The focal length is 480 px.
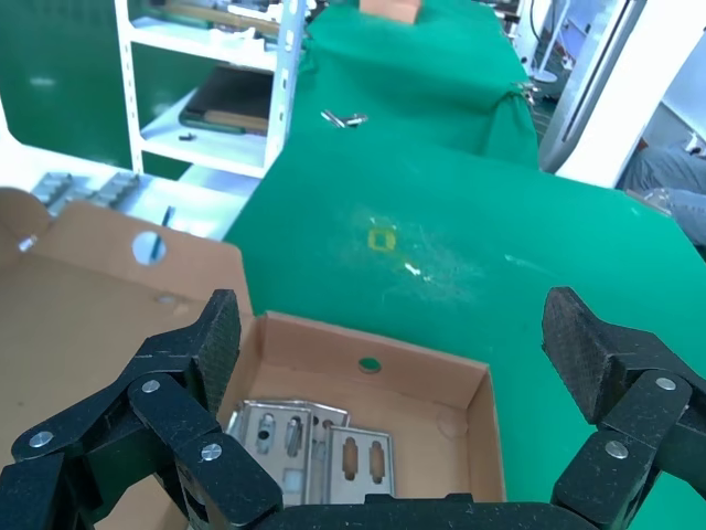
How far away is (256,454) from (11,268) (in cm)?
22.2

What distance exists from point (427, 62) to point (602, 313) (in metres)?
0.839

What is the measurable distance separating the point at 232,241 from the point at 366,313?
15.6 centimetres

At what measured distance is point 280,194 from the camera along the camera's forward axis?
0.566m

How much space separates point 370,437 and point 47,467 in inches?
10.64

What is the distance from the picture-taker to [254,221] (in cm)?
51.6

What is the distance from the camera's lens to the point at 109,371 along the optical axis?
0.298 metres

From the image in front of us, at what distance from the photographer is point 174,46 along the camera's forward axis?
123.1cm

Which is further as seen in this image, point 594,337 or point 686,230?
point 686,230

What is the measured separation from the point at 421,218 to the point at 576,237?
0.207 m

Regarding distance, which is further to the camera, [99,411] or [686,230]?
[686,230]

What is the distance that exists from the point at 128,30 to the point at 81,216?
1092 millimetres

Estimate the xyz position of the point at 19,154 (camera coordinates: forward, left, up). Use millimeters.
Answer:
(702, 487, 162)

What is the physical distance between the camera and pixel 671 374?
105 millimetres

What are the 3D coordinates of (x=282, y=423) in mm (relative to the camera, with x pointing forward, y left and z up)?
(323, 47, -107)

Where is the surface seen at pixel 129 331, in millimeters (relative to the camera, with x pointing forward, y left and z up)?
(323, 151, -45)

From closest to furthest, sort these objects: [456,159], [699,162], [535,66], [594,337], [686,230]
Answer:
[594,337] → [456,159] → [686,230] → [699,162] → [535,66]

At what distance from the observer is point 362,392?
0.369 metres

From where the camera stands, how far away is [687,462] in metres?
0.100

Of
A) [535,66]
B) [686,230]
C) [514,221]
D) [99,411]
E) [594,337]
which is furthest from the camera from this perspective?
[535,66]

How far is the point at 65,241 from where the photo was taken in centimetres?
35.3

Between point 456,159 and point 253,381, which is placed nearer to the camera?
point 253,381

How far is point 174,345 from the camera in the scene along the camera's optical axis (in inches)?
4.89
